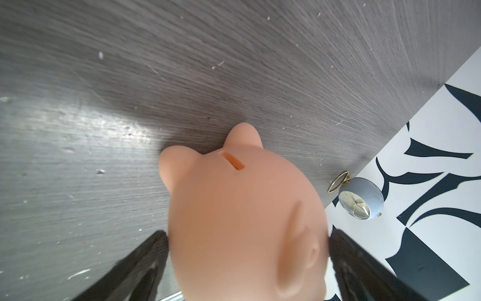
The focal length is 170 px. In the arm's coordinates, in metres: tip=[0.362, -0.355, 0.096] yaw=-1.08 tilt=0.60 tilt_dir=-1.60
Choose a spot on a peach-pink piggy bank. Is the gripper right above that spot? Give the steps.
Peach-pink piggy bank: pixel (248, 223)
Where the gripper would land: (199, 152)
Offset right in the image ≈ 0.001 m
Offset up in the image ≈ 0.023 m (measured parallel to the ground, though from here the point appears below the landing spot)
Image right, in the arm's axes = (cos(yaw), sin(yaw)) = (cos(-1.08), sin(-1.08)) = (0.471, -0.882)
Image up, in the arm's axes = (-sin(yaw), cos(yaw)) = (0.882, 0.471)
Move = offset right × image right + offset up × image up = 0.001 × (0.471, -0.882) + 0.023 × (0.882, 0.471) = (0.021, 0.010) m
Target = tip + move = (0.362, -0.355) + (0.021, 0.010) = (0.383, -0.345) m
Length of the move = √(0.021² + 0.010²) = 0.023 m
Lined up (within 0.02 m)? 0.023 ≥ 0.02, so no
